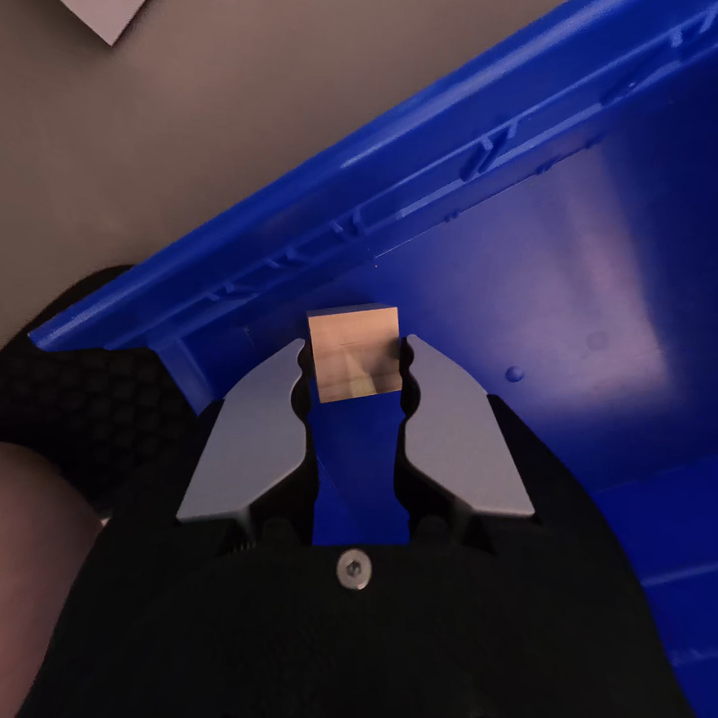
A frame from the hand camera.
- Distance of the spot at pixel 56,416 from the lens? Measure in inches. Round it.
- Roughly 7 in.
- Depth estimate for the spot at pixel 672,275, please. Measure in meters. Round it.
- The depth is 0.15 m.
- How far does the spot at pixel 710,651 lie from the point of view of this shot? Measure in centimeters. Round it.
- It's 11 cm away.
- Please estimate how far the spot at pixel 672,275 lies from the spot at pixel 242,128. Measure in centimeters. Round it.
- I'd say 23 cm.
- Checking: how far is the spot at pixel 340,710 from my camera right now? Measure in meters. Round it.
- About 0.04 m.
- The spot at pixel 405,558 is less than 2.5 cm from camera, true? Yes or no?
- No
